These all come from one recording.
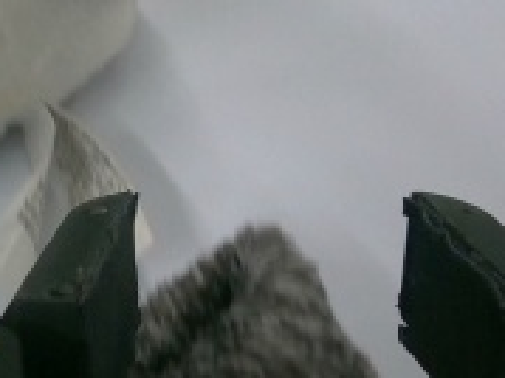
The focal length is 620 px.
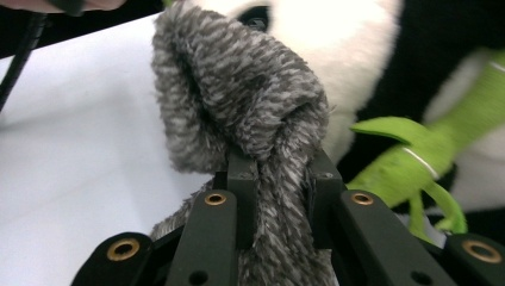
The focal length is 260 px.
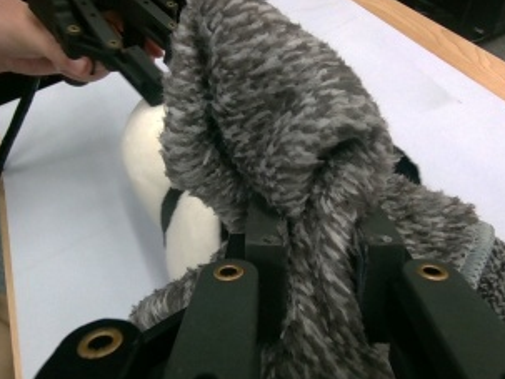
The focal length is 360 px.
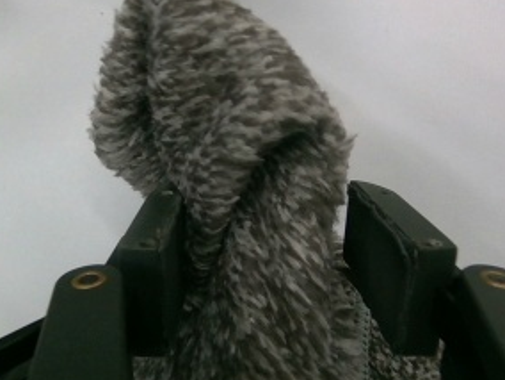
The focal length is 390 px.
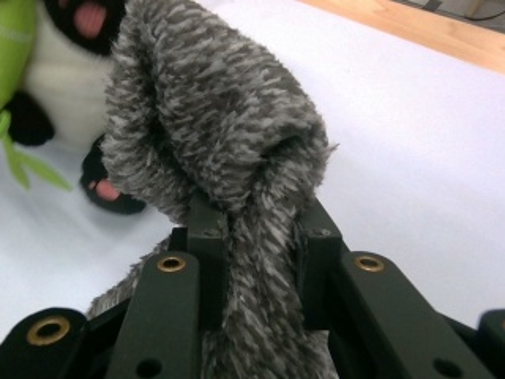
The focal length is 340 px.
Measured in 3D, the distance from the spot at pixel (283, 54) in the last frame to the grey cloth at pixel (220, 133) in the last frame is 9.7 inches.
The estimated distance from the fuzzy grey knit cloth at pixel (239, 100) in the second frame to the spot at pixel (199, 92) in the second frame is 0.6 inches.
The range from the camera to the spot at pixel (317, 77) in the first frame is 8.5 inches.
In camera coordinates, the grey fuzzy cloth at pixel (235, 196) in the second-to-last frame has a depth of 3.4 inches.
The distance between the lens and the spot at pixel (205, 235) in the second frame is 2.3 inches.
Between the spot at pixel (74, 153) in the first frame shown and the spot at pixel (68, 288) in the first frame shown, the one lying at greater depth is the spot at pixel (74, 153) in the first frame shown.
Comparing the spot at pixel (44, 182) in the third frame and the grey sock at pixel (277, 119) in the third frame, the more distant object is the spot at pixel (44, 182) in the third frame.
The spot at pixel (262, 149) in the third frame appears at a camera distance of 3.5 inches.
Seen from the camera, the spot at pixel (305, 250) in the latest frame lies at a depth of 3.0 inches.
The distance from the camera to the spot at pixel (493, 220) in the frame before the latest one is 5.7 inches.
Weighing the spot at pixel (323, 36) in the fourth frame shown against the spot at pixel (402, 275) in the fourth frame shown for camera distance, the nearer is the spot at pixel (402, 275) in the fourth frame shown.
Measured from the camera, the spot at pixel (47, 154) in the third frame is 17.0 inches away.
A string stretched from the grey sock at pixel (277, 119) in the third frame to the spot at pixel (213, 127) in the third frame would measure 0.8 inches.
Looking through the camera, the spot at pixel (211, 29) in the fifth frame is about 3.2 inches away.
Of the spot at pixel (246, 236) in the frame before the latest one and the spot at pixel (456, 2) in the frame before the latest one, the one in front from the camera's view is the spot at pixel (246, 236) in the frame before the latest one.
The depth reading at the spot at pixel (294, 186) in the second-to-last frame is 3.3 inches.
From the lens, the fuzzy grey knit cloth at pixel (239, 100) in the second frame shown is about 3.4 inches away.
